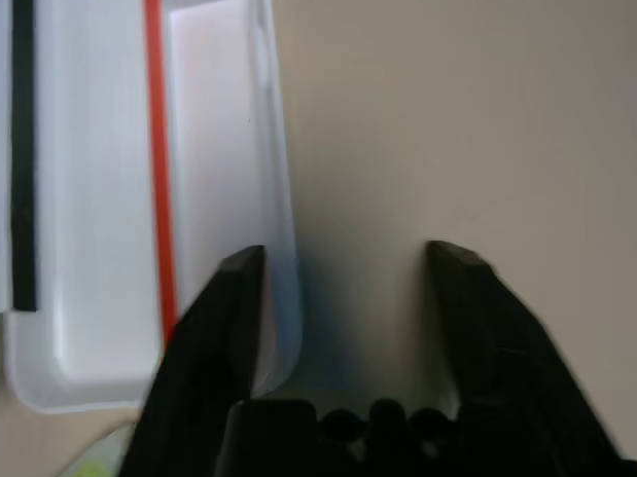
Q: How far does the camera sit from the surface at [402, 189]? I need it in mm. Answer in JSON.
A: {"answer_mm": 126}
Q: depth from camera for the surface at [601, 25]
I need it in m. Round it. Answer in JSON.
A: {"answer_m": 0.13}
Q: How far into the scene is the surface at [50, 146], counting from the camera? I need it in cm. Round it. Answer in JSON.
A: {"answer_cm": 14}
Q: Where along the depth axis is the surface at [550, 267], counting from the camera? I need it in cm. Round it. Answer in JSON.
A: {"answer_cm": 12}
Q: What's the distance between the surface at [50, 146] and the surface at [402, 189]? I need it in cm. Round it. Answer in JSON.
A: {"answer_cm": 12}
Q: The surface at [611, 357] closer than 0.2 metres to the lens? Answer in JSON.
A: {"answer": true}
